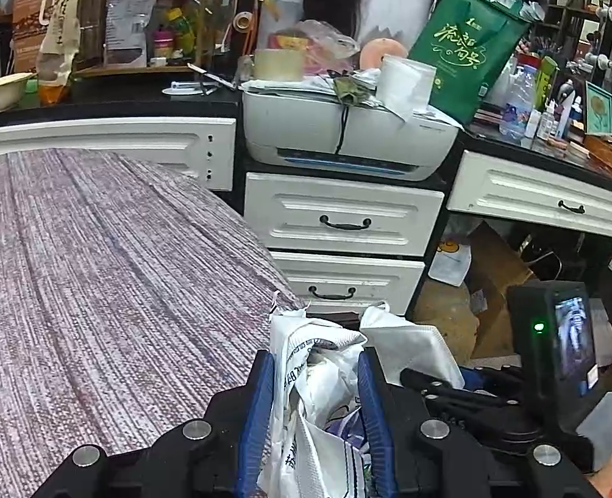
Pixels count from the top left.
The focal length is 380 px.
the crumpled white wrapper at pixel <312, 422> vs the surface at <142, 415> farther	The surface at <142, 415>.
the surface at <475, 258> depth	116.2 cm.
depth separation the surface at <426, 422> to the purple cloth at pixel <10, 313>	13.3 cm.
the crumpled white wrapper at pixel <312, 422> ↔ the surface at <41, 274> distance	26.1 cm.
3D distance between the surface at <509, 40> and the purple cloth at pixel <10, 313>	92.2 cm.
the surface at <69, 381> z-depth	18.1 cm.
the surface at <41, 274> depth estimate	25.2 cm.
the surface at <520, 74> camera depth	72.2 cm.
